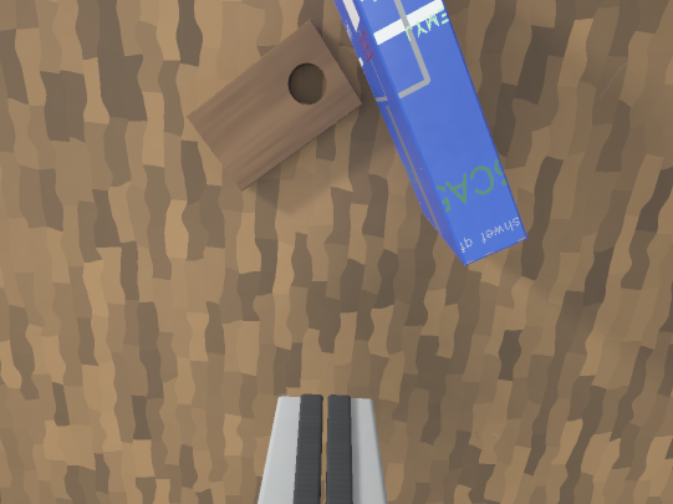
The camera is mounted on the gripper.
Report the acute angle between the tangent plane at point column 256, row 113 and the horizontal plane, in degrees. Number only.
0

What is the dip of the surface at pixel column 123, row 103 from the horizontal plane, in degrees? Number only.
0

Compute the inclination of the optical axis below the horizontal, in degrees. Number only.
74

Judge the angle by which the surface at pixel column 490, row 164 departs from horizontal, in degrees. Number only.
0

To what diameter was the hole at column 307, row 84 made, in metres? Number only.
0.02

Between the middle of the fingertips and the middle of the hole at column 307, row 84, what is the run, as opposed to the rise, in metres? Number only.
0.07

